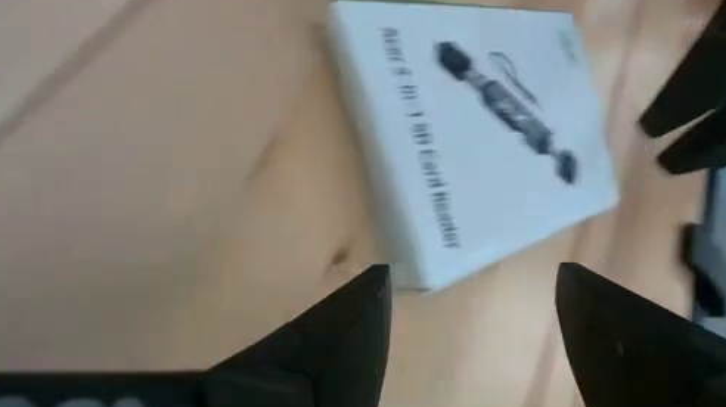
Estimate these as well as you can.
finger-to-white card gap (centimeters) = 6.1
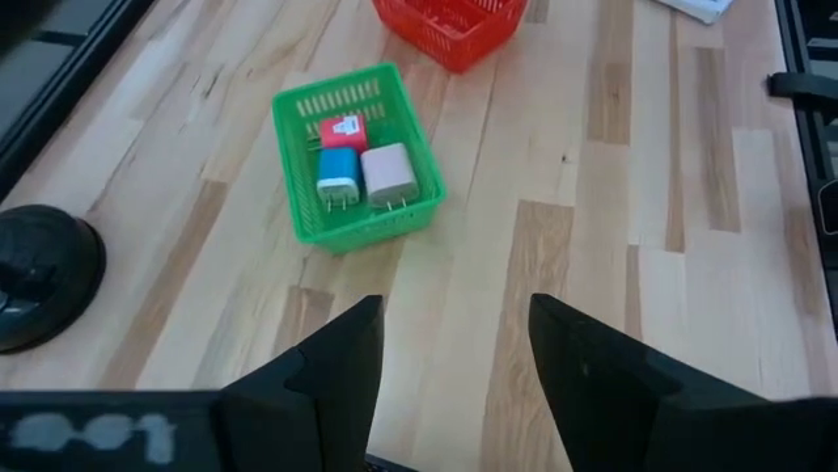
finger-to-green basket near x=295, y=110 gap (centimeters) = 33.1
